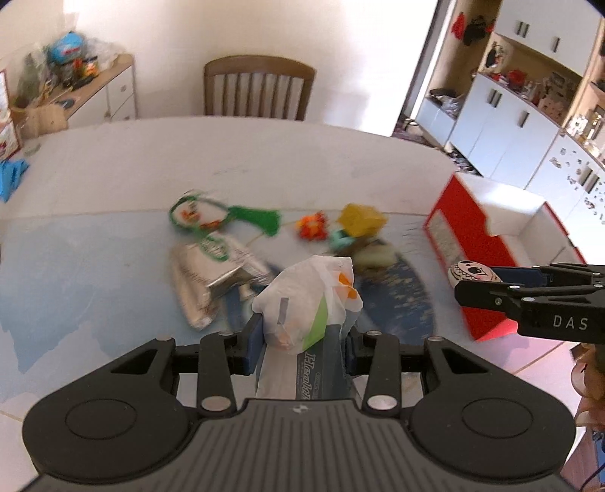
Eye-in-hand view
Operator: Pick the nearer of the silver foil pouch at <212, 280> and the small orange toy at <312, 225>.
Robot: silver foil pouch
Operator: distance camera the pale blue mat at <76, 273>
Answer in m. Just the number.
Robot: 0.259
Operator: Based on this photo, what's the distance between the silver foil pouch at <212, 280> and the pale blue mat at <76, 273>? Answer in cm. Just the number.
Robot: 18.6
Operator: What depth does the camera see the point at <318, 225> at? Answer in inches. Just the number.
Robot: 14.0
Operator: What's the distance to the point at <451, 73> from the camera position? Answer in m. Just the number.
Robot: 2.327
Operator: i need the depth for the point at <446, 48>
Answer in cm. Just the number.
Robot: 209.2
